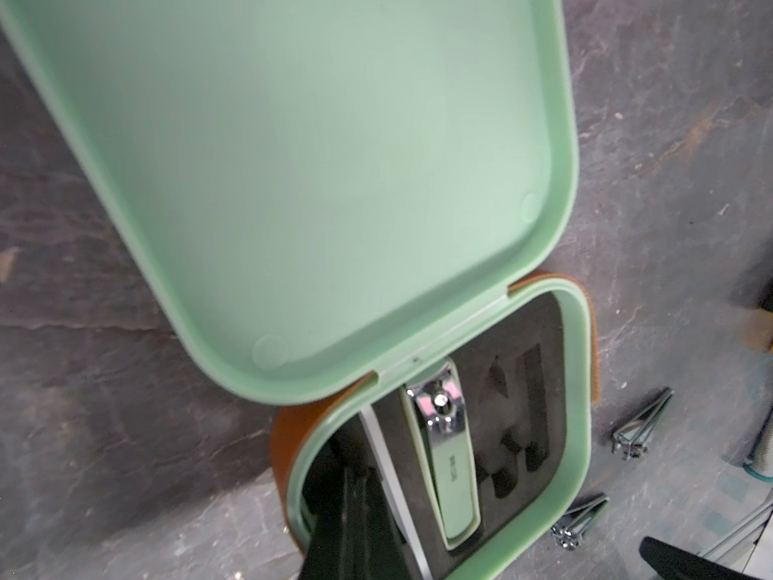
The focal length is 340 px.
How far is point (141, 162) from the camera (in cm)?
6.5
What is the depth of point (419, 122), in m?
0.078
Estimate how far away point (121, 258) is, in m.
0.070
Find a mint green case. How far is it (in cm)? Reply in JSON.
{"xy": [328, 156], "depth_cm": 7.3}
